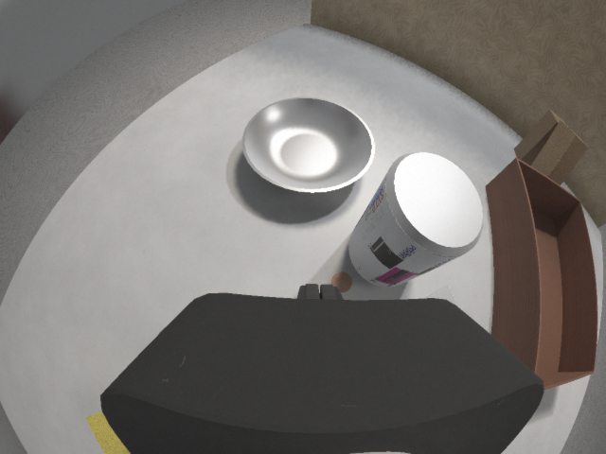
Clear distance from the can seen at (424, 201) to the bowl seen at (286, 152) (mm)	30
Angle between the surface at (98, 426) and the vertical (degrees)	90
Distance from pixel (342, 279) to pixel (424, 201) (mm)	114
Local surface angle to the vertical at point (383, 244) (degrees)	0
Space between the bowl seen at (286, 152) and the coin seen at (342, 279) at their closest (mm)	75
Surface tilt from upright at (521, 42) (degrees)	0
